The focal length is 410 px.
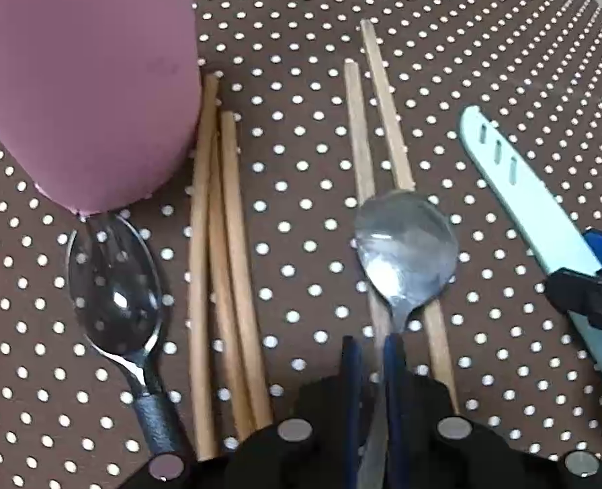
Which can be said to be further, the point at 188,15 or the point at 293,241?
the point at 293,241

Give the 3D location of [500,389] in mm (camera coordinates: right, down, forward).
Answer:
(69, 53, 129)

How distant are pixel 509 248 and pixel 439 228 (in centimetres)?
3.8

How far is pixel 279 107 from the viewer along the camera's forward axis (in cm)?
15.7

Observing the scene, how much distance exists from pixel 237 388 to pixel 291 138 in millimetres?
91

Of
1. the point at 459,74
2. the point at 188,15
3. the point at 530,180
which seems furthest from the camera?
the point at 459,74

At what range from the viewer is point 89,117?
9.2 cm

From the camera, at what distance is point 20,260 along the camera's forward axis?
125 mm

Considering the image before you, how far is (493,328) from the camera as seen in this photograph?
0.449 feet

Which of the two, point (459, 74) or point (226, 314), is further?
point (459, 74)

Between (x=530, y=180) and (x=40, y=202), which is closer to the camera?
(x=40, y=202)

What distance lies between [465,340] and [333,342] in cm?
4.7

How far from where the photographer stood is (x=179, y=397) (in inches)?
4.67

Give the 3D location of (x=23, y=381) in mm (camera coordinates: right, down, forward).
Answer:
(-96, 45, 112)

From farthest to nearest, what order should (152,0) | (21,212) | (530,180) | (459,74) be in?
1. (459,74)
2. (530,180)
3. (21,212)
4. (152,0)

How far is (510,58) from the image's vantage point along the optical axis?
0.188 metres

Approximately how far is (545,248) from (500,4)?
16.9cm

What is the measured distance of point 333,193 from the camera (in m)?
0.147

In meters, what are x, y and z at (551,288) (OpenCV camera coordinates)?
(0.098, 0.018, 0.142)

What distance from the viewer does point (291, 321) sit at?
0.131m

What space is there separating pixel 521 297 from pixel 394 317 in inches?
2.21

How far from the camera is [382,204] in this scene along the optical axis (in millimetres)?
138

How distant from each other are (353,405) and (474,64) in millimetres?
174
